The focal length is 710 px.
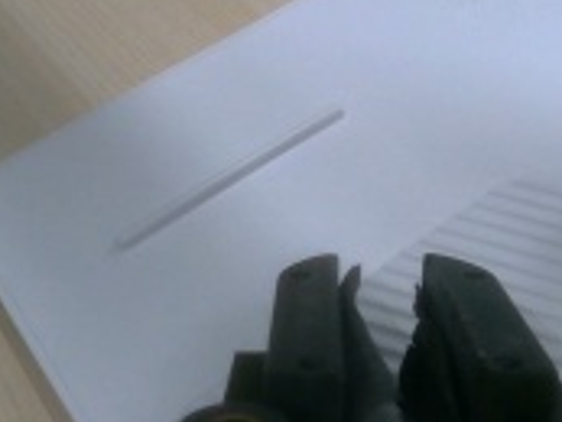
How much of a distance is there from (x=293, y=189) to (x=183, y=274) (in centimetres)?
2.9

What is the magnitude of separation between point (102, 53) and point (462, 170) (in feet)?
0.35

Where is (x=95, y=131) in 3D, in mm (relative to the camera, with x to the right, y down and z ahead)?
(-43, -18, 171)

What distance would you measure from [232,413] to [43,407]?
8.2 centimetres

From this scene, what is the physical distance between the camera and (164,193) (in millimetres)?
155

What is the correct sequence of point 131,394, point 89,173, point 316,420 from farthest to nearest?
1. point 89,173
2. point 131,394
3. point 316,420

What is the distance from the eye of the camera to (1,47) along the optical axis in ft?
0.67

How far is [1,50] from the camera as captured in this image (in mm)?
202

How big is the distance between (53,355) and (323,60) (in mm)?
92

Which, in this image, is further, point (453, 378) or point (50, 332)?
point (50, 332)

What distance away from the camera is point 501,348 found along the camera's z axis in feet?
0.24

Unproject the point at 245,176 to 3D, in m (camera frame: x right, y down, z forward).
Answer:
(-0.007, -0.007, 0.152)

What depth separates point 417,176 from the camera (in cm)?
14.2

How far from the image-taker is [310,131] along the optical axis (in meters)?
0.16

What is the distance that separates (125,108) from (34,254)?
0.04 meters

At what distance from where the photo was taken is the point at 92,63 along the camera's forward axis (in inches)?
7.71

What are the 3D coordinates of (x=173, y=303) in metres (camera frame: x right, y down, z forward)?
(-0.019, 0.017, 0.126)

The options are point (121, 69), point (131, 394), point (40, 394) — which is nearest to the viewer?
point (131, 394)

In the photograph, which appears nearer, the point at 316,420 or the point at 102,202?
the point at 316,420

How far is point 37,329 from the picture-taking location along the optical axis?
0.14 meters

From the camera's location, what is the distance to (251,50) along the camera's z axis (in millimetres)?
180

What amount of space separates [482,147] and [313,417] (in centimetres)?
9.2

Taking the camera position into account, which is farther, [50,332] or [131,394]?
[50,332]
